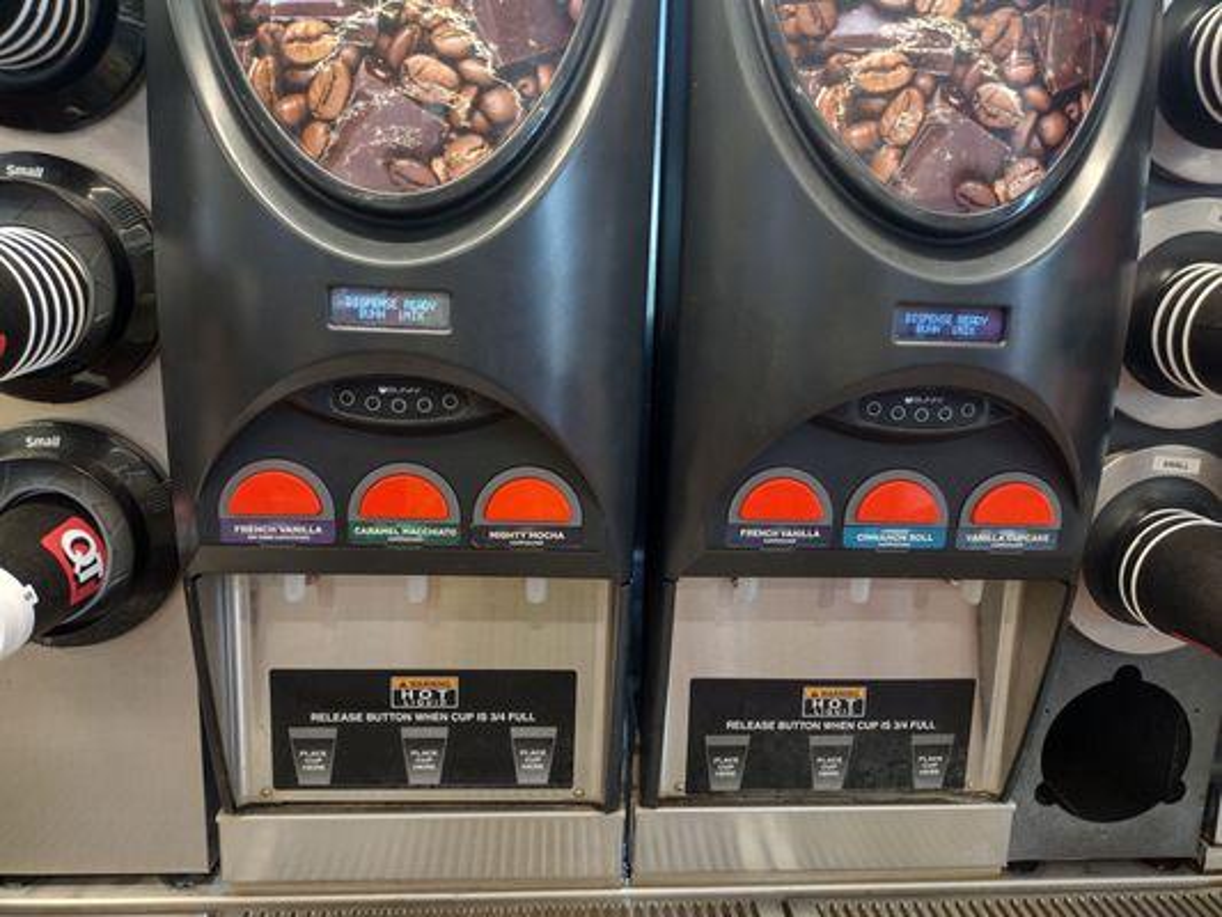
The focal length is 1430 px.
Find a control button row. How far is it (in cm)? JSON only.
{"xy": [390, 507], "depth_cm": 90.6}
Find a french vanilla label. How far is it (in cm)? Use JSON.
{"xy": [278, 530], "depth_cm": 90.4}
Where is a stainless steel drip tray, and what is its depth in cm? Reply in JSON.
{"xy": [425, 847], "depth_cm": 103.4}
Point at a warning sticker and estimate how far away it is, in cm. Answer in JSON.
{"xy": [423, 730], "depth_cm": 102.5}
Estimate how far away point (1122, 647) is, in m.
1.08
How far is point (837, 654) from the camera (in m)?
1.03
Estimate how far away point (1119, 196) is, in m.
0.89
